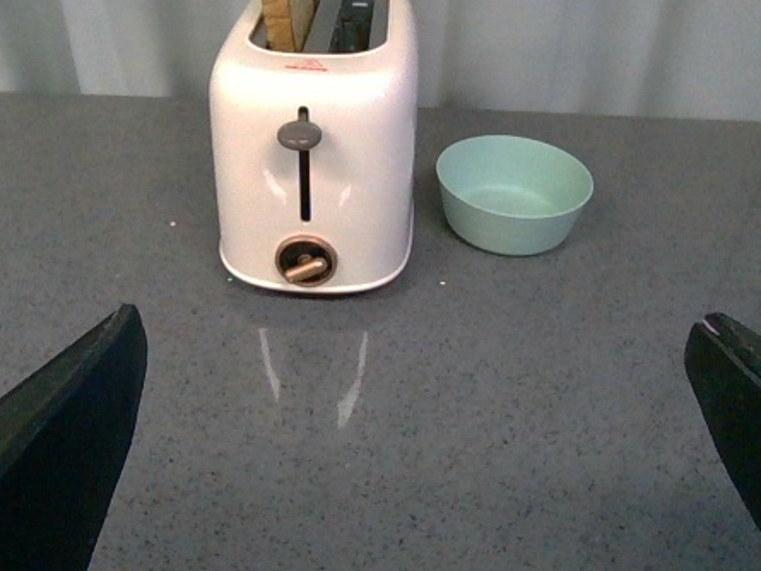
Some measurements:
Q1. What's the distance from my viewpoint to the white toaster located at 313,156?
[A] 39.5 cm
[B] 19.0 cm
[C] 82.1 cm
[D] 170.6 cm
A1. A

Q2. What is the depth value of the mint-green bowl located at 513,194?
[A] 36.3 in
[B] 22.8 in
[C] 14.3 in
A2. B

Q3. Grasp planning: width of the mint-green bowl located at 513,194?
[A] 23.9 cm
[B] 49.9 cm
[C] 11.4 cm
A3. C

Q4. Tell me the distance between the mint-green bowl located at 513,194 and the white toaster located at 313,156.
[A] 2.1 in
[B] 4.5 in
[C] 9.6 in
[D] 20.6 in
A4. C

